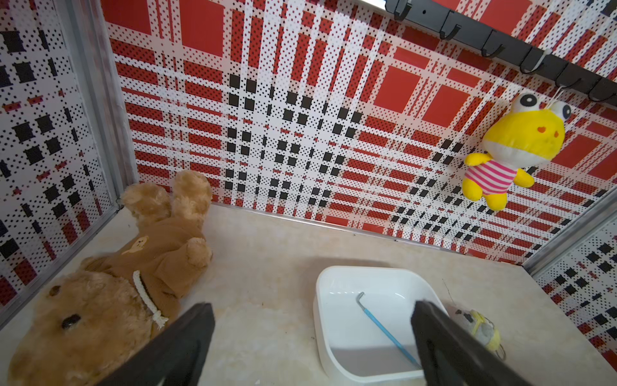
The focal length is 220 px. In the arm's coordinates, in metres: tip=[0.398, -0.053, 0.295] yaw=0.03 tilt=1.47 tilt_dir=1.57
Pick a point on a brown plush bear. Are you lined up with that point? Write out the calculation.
Brown plush bear: pixel (133, 267)
Spot straight below the gripper: below the picture
Error right in the picture: about -0.183 m
Error up in the picture: about 0.133 m
Picture right, in the arm's axes = (cos(yaw), sin(yaw)) = (cos(0.03), sin(0.03)) = (1.000, 0.030)
Picture up, in the arm's axes = (-sin(yaw), cos(yaw)) = (-0.030, 1.000)
Move = error right * picture right + error up * picture up = -0.183 * (1.000, 0.030) + 0.133 * (-0.030, 1.000) = (-0.187, 0.128) m
Target = tip + move = (0.398, -0.053) + (-0.187, 0.128) = (0.211, 0.075) m
Distance to move = sqrt((-0.187)^2 + 0.128^2) = 0.227 m
Lined up (within 0.02 m)? 0.227 >= 0.02, so no
